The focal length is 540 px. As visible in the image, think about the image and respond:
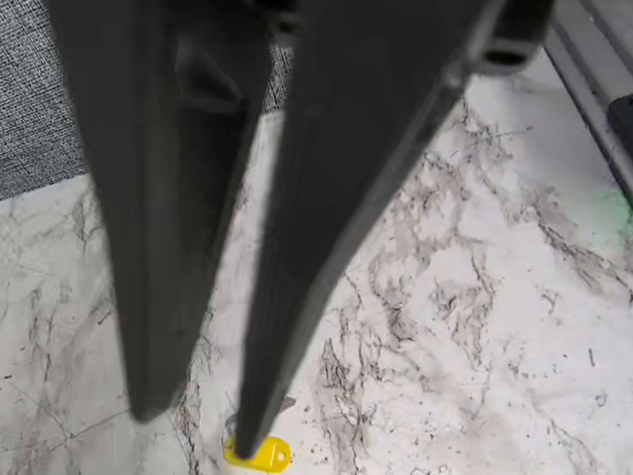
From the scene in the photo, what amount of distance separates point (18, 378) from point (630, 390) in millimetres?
471

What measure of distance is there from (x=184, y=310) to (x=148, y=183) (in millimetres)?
29

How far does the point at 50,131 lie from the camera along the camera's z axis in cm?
68.9

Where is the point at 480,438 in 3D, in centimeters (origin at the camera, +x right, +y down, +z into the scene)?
(9.5, 11.6, 34.3)

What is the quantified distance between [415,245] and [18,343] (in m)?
0.383

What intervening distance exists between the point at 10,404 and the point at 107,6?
1.569ft

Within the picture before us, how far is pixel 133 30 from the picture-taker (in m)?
0.068

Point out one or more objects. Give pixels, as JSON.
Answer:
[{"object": "yellow tag", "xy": [267, 459]}]

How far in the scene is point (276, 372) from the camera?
8.1 cm

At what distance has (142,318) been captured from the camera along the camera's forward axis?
3.21 inches

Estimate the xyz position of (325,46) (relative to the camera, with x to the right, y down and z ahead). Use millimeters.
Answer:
(0, -20, 66)

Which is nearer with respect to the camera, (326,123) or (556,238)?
(326,123)

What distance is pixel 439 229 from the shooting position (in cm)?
45.9

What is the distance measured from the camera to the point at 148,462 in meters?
0.372

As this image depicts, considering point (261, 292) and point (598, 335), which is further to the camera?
point (598, 335)

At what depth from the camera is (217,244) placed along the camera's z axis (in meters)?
0.108

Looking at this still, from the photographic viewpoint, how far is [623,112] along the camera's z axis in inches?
18.85
